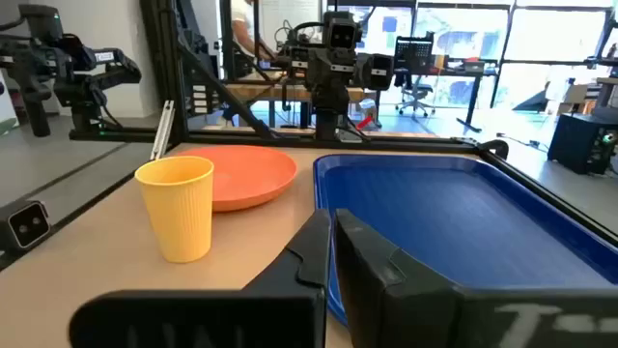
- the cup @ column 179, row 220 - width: 6.8 cm
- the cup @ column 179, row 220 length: 12.6 cm
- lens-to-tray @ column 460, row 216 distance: 49.1 cm
